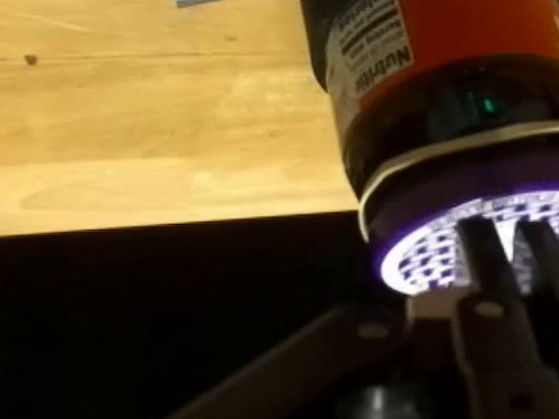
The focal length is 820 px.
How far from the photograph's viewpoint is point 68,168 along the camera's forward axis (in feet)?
1.312

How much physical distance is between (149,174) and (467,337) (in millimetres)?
313

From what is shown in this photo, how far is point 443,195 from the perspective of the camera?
18.7 cm

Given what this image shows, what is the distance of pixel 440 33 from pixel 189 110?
0.624ft

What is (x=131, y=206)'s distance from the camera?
44.1 centimetres

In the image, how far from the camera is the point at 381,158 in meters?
0.200

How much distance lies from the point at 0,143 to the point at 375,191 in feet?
0.753

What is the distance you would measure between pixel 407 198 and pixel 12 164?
0.252 metres

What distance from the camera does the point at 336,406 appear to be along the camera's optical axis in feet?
0.354

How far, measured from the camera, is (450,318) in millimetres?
126

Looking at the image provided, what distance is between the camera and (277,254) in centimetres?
56.6

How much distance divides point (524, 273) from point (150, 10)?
194 millimetres

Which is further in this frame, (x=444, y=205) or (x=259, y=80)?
(x=259, y=80)

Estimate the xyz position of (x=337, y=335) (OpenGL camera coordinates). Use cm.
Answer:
(0.9, -1.8, -11.9)

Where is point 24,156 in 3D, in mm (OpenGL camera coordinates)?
(-116, 25, -388)

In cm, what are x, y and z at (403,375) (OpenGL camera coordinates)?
(1.8, -2.4, -11.9)

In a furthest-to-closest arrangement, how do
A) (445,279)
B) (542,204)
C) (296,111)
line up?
(296,111) > (445,279) > (542,204)

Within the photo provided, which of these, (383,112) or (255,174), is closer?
(383,112)

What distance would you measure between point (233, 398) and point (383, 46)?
122 millimetres

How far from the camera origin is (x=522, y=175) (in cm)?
18.1

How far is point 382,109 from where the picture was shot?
201 mm

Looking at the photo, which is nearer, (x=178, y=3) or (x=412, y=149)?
(x=412, y=149)

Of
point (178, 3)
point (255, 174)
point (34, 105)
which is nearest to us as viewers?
point (178, 3)
